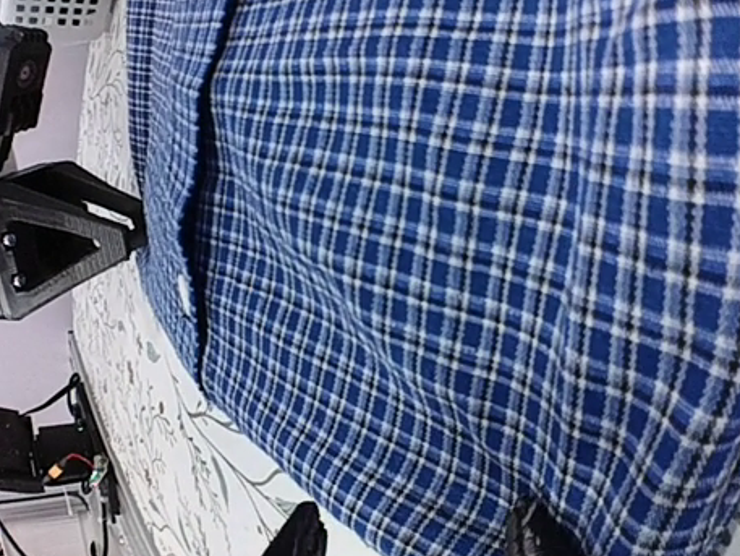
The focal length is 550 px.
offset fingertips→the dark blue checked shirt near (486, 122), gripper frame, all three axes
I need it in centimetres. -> right: 1.1cm, up: 6.8cm, forward: 2.2cm
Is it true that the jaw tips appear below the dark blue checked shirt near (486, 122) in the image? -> yes
